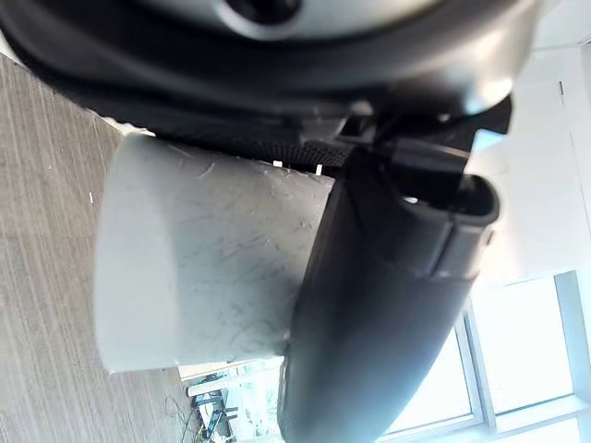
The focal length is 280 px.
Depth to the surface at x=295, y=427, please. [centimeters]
About 7.6 centimetres

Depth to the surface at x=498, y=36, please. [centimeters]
About 4.2 centimetres

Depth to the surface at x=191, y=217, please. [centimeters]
About 8.0 centimetres

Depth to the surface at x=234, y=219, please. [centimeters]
About 8.4 centimetres

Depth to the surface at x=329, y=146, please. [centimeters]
About 6.9 centimetres

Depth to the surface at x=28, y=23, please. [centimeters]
About 4.2 centimetres

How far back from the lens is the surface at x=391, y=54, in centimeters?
About 4.3 centimetres

